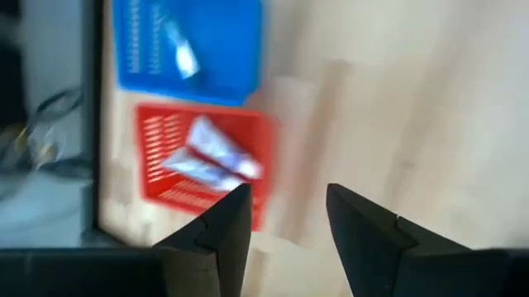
1. Check whether the red bin at 180,136 sits less than 45 cm away from the jaw tips. Yes or no?
Yes
2. Would the blue bin at 190,46 remain out ahead of the end effector after it moves 50 cm forward? Yes or no?
No
3. Would lining up on the blue bin at 190,46 mean heading right? Yes or no?
No
4. Determine, in the wrist camera frame, whether the TCP must shift up or down to point straight at the blue bin at 190,46.
Up
